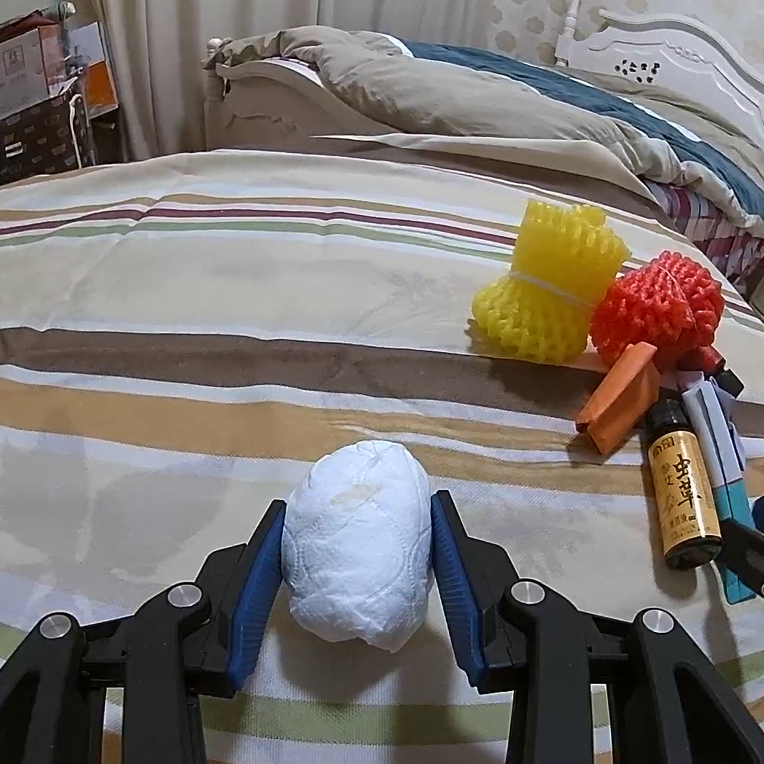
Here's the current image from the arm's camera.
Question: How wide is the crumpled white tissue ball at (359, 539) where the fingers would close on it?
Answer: 3.5 cm

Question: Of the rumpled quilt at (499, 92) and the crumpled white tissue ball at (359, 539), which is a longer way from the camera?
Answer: The rumpled quilt

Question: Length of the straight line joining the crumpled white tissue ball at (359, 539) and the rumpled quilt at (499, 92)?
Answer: 60.7 cm

